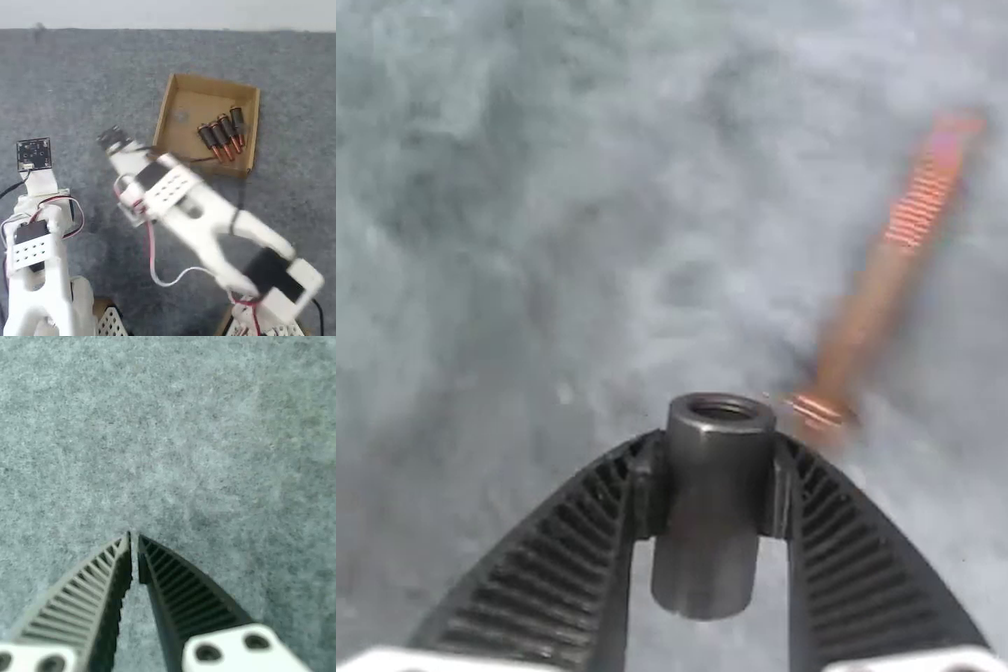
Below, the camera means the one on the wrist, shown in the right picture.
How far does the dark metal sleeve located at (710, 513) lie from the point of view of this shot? 11.6 centimeters
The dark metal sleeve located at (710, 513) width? 1.7 centimeters
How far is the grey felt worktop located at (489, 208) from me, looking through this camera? 14.8 centimeters
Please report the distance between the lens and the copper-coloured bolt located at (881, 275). 14.9 centimeters
